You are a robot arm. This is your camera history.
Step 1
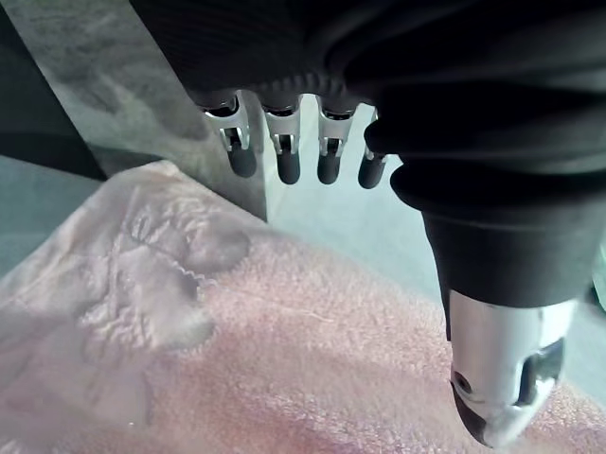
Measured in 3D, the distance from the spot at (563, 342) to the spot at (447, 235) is 4.3 cm.
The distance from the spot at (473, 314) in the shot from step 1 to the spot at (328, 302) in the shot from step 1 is 14.3 cm.
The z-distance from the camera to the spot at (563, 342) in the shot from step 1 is 7.0 cm.
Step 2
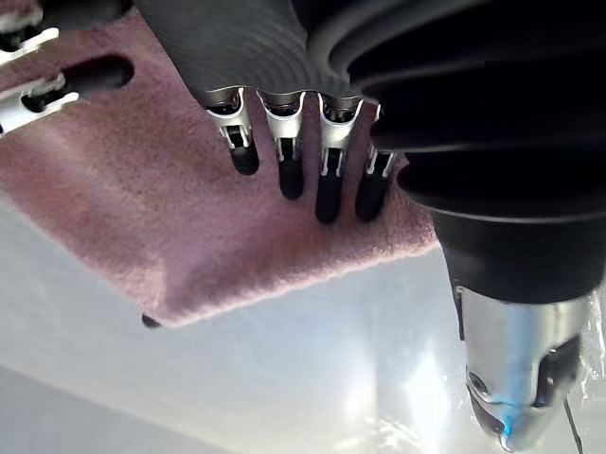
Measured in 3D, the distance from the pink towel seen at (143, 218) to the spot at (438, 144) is 17.4 cm.
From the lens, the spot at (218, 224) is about 17.8 cm away.
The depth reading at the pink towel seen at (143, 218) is 17.5 cm.
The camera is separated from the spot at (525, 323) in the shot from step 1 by 6.3 cm.
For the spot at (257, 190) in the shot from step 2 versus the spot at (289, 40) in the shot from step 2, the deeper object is the spot at (257, 190) in the shot from step 2.
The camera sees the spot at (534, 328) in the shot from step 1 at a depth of 6.4 cm.
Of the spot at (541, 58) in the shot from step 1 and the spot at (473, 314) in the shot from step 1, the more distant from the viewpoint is the spot at (473, 314) in the shot from step 1.
